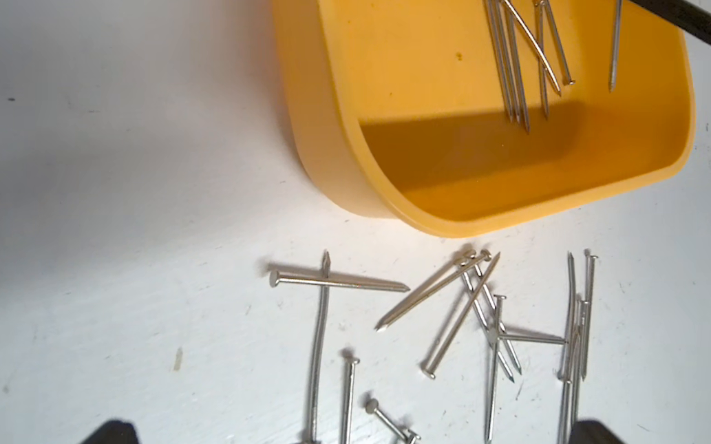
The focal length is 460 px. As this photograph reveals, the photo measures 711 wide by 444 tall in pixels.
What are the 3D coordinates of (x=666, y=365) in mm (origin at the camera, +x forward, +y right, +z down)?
(355, 233, 98)

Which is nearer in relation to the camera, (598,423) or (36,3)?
(598,423)

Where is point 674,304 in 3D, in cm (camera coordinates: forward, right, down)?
(36.8, 25.0, 5.9)

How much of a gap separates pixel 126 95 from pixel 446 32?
16.8cm

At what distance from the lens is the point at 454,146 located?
250mm

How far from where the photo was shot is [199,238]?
0.597 ft

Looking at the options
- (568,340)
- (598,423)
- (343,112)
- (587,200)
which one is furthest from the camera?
(568,340)

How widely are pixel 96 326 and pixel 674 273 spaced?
40.1 centimetres

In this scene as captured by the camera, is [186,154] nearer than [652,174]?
Yes

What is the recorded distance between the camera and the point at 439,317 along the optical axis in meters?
0.243

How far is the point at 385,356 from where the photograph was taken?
22.4 centimetres

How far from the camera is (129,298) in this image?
0.169 m

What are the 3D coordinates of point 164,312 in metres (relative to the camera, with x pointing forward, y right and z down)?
(0.175, -0.070, 0.030)

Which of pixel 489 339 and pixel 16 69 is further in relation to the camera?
pixel 489 339

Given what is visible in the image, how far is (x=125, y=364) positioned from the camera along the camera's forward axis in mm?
168

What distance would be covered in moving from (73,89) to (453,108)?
179mm

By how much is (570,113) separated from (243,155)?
226mm

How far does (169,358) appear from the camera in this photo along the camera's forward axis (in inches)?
6.91

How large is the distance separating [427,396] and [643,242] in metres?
0.224

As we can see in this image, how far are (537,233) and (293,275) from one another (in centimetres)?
16.5

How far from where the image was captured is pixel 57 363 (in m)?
0.158

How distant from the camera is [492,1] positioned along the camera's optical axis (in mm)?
271

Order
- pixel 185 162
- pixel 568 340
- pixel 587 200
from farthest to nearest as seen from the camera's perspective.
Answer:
pixel 568 340, pixel 587 200, pixel 185 162
